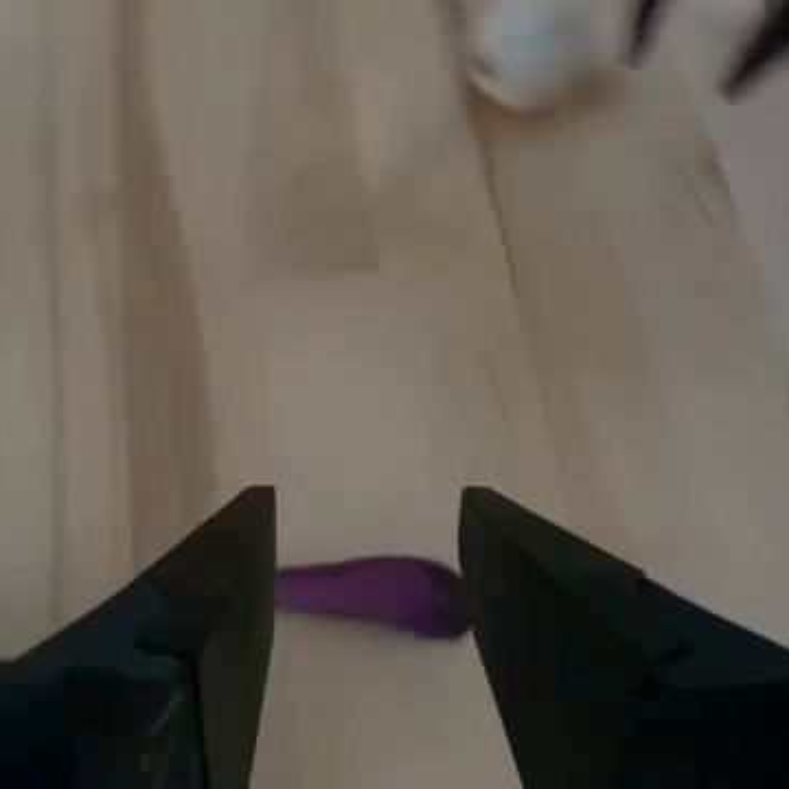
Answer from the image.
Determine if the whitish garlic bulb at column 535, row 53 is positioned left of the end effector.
no

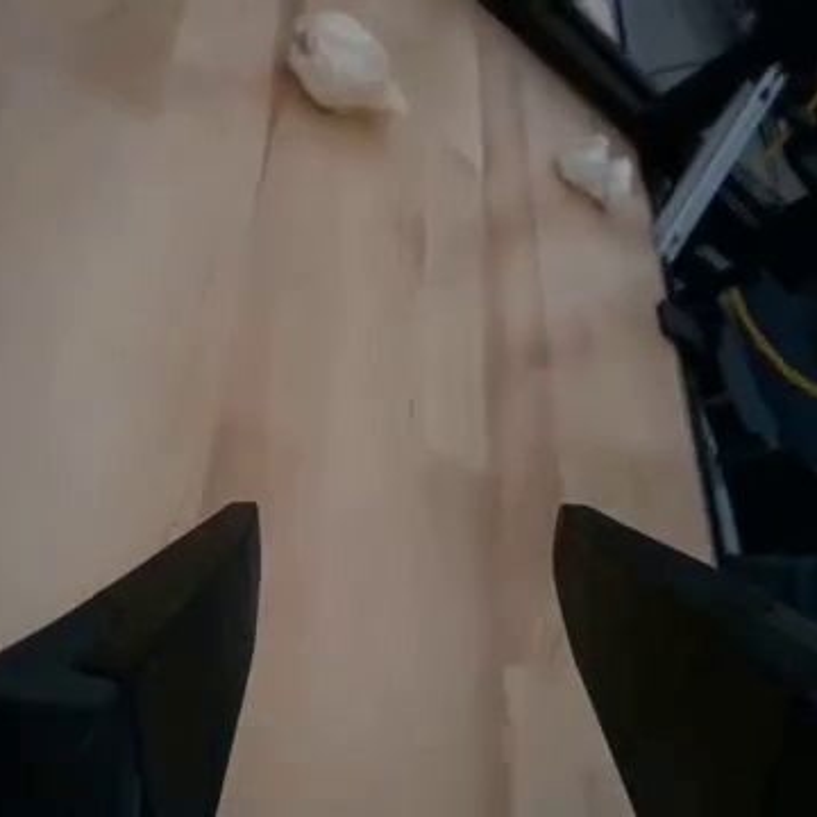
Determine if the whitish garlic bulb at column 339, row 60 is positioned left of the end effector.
yes

